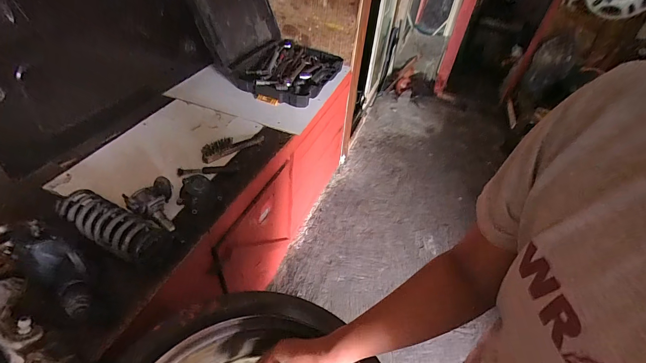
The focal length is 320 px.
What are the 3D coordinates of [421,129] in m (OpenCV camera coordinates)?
(0.729, -0.384, 2.363)

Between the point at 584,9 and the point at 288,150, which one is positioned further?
the point at 584,9

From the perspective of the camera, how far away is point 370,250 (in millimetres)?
1581

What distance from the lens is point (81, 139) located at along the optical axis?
93.1 centimetres

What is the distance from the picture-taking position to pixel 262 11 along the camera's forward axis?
1473 mm

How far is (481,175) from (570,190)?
1948 mm

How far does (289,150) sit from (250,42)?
686 mm

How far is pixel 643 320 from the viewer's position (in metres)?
0.18

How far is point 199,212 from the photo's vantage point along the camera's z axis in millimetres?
803

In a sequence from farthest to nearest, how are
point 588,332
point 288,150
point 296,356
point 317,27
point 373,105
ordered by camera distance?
point 373,105 > point 317,27 > point 288,150 > point 296,356 > point 588,332

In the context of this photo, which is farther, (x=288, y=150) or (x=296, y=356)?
(x=288, y=150)

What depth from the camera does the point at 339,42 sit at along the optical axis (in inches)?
56.40

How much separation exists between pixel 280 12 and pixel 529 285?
64.42 inches

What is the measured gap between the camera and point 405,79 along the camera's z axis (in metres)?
2.58

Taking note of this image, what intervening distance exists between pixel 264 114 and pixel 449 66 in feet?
6.13

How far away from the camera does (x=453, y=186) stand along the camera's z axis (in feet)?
6.34

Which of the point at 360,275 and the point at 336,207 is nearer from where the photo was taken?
the point at 360,275

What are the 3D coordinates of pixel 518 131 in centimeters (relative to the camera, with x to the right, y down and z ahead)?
(131.7, -33.4, 215.8)

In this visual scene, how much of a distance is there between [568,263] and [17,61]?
1084 millimetres

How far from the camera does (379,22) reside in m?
2.03

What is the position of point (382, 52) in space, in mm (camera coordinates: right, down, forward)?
(445, -962, 2393)

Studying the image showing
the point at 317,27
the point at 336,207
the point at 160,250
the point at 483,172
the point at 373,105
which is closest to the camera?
the point at 160,250

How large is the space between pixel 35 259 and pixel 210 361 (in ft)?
1.29
